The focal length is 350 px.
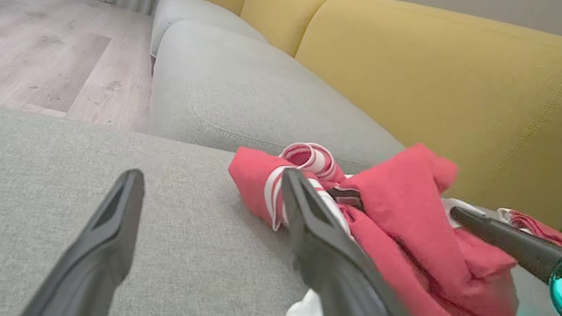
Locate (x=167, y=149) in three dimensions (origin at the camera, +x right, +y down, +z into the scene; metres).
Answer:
(-0.118, -0.008, 0.355)

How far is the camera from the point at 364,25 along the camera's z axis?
49.44 inches

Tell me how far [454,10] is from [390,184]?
4.193 feet

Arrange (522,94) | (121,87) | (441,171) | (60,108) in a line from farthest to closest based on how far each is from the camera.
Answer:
(121,87) > (60,108) > (522,94) > (441,171)

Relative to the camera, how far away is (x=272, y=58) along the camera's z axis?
117.3cm

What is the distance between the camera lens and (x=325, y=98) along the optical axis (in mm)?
939

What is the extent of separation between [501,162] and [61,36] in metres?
1.938

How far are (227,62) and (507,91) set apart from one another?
59.8 cm

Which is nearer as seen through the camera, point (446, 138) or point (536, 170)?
point (536, 170)

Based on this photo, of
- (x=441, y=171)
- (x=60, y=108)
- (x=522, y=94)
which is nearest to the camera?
(x=441, y=171)

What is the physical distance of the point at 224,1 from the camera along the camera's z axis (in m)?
2.544

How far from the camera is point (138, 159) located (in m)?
0.315

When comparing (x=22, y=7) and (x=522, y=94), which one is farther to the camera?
(x=22, y=7)

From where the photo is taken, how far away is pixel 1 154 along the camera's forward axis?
9.21 inches

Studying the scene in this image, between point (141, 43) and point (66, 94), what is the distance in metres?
1.120

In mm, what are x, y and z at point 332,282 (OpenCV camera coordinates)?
(12, 29, 87)

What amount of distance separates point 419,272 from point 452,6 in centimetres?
134.0

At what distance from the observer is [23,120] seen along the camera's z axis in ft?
0.969

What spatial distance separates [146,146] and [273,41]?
5.403ft

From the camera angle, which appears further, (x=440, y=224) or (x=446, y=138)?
(x=446, y=138)

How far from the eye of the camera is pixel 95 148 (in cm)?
29.6

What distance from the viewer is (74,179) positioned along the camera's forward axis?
0.803 ft

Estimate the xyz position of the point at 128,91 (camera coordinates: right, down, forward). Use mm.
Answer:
(-632, -277, 1389)
